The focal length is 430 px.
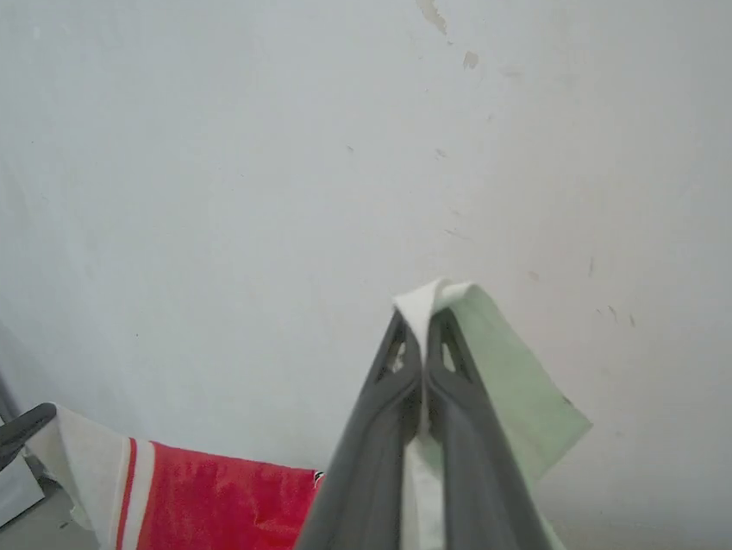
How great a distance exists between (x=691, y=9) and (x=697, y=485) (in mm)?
503

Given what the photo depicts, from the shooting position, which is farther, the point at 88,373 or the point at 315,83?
the point at 88,373

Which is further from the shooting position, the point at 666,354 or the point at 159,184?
the point at 159,184

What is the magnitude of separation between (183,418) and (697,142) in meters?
1.061

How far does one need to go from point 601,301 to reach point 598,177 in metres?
0.136

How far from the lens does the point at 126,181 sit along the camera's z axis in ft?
2.671

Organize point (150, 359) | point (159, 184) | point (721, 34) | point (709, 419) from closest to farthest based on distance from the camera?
point (721, 34)
point (709, 419)
point (159, 184)
point (150, 359)

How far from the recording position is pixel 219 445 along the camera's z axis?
0.971 metres

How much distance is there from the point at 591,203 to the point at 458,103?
7.00 inches

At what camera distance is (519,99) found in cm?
41.7

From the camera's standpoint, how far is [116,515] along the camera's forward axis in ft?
0.939

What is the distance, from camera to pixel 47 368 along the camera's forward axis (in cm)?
132.9

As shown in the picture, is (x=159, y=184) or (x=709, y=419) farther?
(x=159, y=184)

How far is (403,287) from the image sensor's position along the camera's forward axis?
57.2 centimetres

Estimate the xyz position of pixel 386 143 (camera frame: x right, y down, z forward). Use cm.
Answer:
(2.4, -15.8, 51.4)

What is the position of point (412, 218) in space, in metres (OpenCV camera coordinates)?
(0.057, -0.070, 0.530)

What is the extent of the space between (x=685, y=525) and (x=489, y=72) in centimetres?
58.1

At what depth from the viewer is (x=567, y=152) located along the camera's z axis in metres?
0.408

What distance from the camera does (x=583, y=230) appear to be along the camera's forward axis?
425 mm

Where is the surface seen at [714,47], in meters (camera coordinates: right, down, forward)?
(0.296, -0.195, 0.317)

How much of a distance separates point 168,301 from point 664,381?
83.3 cm

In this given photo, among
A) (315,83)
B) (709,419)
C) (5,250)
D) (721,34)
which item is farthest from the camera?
(5,250)

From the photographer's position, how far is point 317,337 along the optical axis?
2.279 feet
